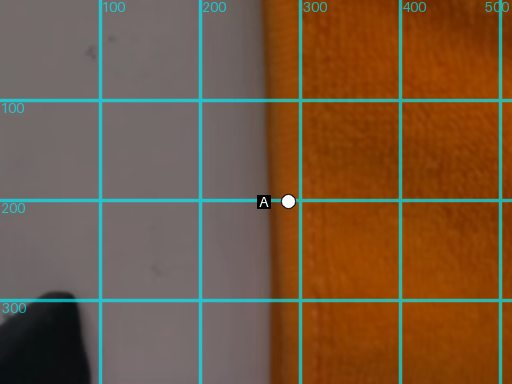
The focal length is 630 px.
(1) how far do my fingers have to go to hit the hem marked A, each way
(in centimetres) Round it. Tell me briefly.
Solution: About 1 centimetre to the left, 2 centimetres up and 1 centimetre back.
